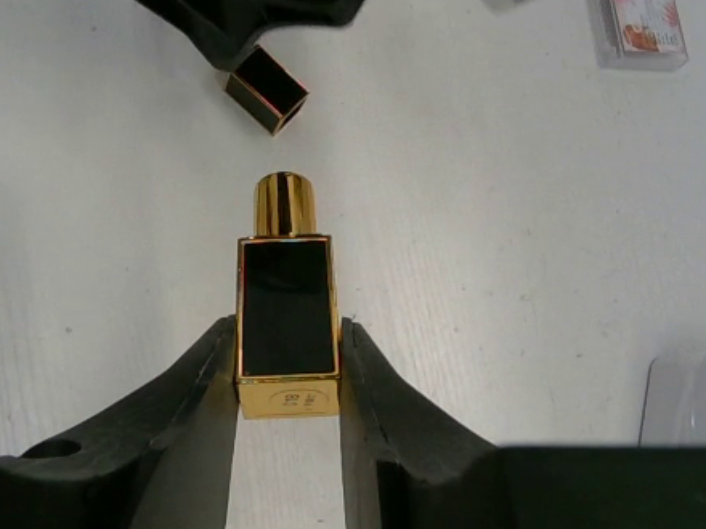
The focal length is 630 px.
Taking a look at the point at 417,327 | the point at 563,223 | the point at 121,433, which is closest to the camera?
the point at 121,433

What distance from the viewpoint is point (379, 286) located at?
338 mm

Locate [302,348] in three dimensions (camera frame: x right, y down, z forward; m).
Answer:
(-0.011, 0.018, 0.133)

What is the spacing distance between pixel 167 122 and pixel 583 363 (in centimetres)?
26.8

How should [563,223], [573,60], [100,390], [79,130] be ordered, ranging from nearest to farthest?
[100,390]
[79,130]
[563,223]
[573,60]

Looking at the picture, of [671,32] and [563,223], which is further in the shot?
[671,32]

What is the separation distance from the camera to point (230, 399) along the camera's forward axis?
0.128 m

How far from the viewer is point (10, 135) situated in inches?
11.45

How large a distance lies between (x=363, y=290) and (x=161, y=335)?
0.349ft

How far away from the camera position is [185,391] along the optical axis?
9.7 cm

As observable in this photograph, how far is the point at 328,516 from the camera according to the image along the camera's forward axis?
0.999ft

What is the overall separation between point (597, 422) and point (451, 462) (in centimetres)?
32.9

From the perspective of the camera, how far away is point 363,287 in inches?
13.19

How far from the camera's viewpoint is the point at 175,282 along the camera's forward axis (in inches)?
11.93

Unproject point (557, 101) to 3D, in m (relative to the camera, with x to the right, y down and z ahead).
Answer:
(0.129, -0.103, 0.403)

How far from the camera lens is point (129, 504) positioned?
6.1 centimetres

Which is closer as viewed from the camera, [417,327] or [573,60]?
[417,327]

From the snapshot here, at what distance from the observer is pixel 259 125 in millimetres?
334

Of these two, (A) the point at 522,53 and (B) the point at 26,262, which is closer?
(B) the point at 26,262

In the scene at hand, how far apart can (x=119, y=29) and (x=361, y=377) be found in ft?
0.929

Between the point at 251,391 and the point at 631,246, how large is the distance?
333 millimetres

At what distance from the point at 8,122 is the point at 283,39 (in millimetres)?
150

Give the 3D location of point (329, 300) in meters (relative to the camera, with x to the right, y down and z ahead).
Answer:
(-0.005, 0.008, 0.140)
